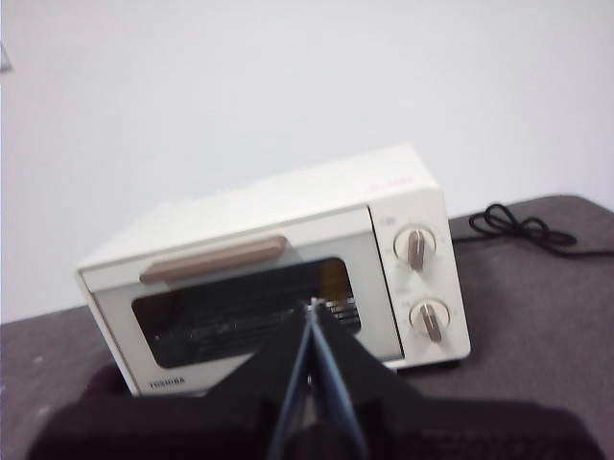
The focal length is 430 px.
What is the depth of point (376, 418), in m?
0.061
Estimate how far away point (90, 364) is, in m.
0.655
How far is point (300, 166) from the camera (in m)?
0.810
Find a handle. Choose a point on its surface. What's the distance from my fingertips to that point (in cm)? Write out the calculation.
Where the fingertips would meet: at (314, 311), depth ~ 13.4 cm
Handle: at (242, 254), depth ~ 37.8 cm
Ahead = object depth - fingertip depth = 37.8 - 13.4 = 24.4 cm
Right of the fingertips ~ -6.3 cm
Down from the fingertips ~ -0.3 cm
Distance = sqrt(ahead**2 + right**2 + down**2) = sqrt(24.4**2 + (-6.3)**2 + (-0.3)**2) = 25.2 cm
